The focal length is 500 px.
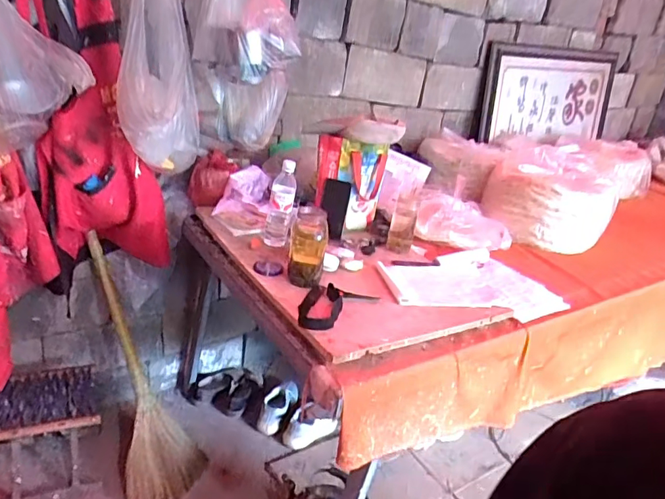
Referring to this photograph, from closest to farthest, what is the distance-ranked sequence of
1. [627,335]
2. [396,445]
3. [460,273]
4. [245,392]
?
[396,445] < [460,273] < [627,335] < [245,392]

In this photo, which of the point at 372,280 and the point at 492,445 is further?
the point at 492,445

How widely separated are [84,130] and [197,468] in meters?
1.190

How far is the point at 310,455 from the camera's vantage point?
1.782 metres

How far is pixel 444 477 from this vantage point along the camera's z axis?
1852 millimetres

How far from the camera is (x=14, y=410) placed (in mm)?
1448

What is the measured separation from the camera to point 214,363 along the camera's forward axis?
210.7 centimetres

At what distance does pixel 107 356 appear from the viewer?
70.10 inches

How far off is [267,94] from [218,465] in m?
1.247

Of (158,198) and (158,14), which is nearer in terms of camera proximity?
(158,14)

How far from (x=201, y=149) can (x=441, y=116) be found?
1.356 m

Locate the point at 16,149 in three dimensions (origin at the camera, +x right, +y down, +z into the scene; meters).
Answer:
(-0.780, -0.247, 1.191)

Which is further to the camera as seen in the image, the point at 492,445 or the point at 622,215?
the point at 622,215

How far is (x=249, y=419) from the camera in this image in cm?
194.6

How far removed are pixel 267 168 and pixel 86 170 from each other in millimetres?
562

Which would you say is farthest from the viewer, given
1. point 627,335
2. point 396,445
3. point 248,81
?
point 627,335

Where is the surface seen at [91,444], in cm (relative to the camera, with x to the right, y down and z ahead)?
(-83.2, 67.2, 168.4)

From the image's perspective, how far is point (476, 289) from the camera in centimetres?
135.7

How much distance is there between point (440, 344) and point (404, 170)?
3.116ft

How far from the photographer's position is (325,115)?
1853 mm

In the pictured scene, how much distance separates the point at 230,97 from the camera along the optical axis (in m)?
1.291

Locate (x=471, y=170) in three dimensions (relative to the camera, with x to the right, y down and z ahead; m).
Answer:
(0.583, -0.333, 2.126)

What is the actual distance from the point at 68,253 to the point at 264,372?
3.608 ft
